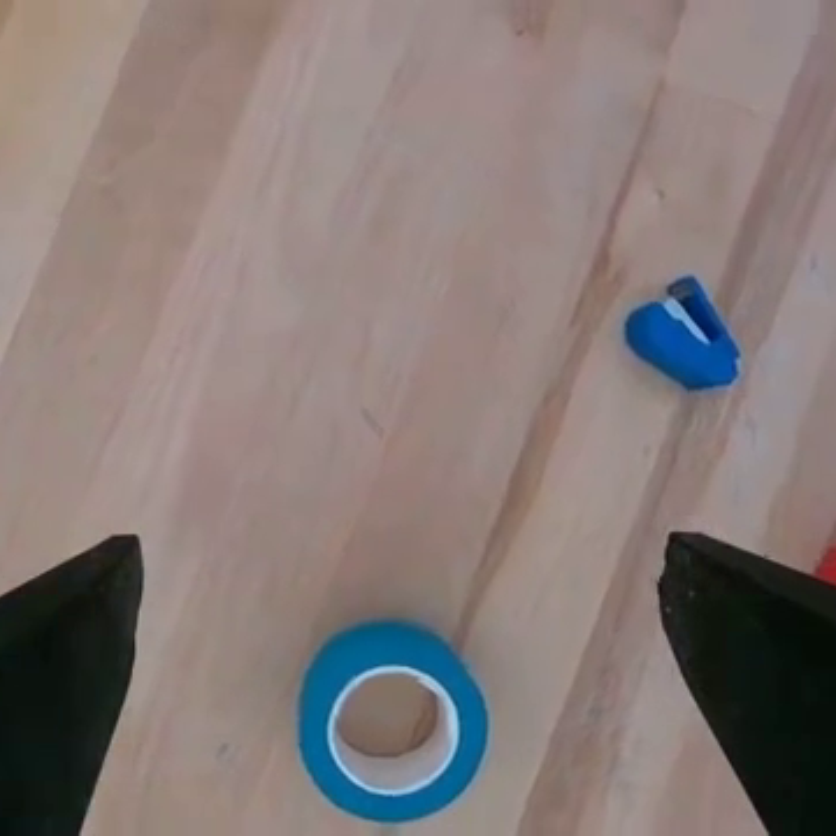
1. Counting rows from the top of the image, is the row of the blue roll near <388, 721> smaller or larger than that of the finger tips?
larger
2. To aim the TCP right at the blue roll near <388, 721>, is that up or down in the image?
down
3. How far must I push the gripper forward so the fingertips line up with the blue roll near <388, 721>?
12 cm
